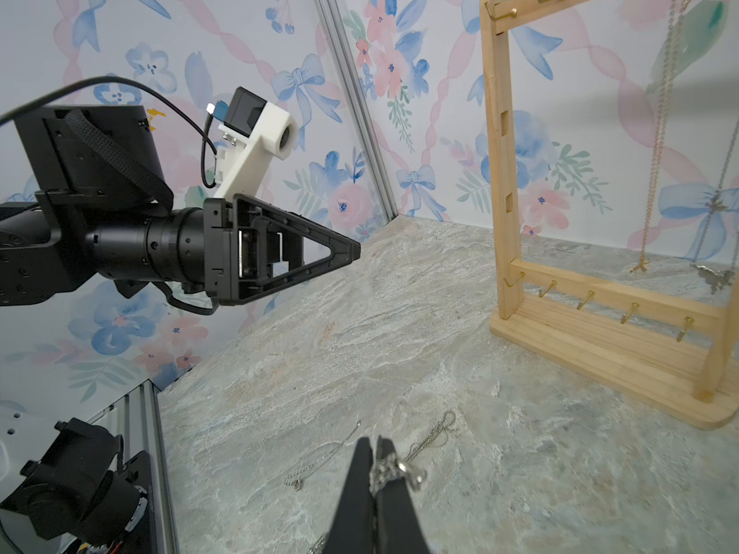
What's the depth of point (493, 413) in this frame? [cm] Roughly 36.4 cm.
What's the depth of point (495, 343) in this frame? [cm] I'd say 44.1 cm.
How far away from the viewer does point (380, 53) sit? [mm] The depth is 690 mm.
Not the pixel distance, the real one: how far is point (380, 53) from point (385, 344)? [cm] Looks like 59.4 cm.
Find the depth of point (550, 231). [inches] It's roughly 23.6 in from the lens.
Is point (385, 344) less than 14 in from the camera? no
